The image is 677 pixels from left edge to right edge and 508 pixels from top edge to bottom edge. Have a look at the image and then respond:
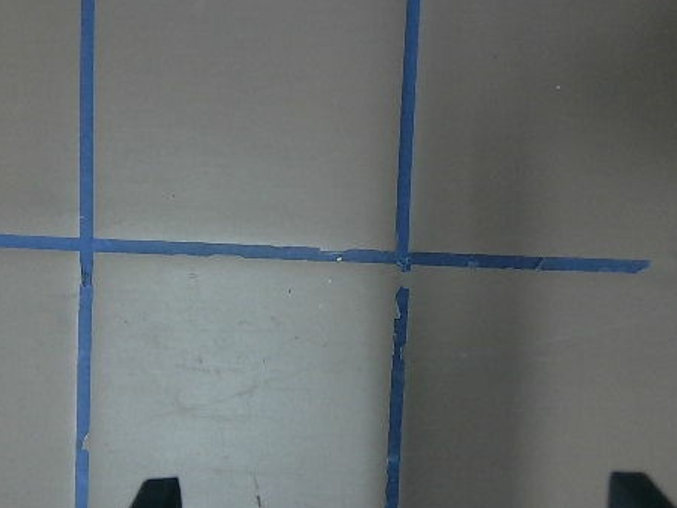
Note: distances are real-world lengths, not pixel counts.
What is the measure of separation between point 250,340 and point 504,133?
246 millimetres

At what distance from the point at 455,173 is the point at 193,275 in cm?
21.1

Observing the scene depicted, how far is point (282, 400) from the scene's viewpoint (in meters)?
0.536

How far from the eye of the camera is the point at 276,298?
529mm

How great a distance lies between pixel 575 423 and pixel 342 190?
0.826ft

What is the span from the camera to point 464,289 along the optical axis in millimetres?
528

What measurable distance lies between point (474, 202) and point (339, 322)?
0.136 meters

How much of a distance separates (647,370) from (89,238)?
0.434 metres

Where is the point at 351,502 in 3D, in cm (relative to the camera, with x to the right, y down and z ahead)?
(1.0, 19.3, 54.4)

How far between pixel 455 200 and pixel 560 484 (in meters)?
0.234

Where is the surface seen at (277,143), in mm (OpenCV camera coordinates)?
(-45, -82, 518)

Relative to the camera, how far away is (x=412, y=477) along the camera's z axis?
542 millimetres

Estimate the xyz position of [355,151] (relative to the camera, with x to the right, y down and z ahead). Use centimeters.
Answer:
(1.3, -7.7, 51.8)

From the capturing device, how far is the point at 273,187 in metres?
0.521

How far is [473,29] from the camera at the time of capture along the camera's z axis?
0.509 meters

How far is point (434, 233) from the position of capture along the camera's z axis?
52.4 cm

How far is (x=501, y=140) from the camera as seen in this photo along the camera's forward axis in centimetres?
51.7

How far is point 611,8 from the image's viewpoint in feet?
1.662
